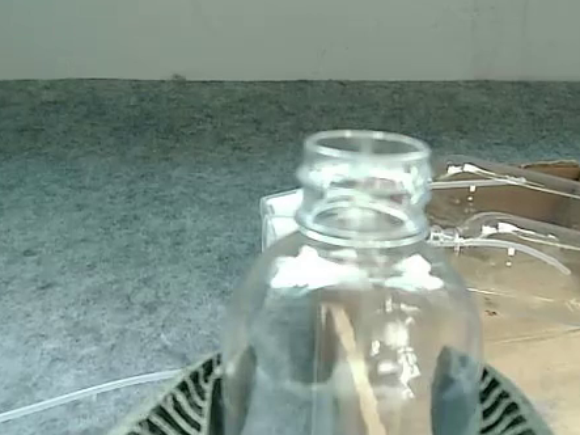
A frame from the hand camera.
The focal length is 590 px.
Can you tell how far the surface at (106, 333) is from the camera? 268 millimetres
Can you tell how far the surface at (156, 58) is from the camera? 451 millimetres
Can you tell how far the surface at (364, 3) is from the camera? 435 millimetres
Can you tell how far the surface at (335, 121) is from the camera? 422 millimetres
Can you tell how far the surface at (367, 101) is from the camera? 445 millimetres
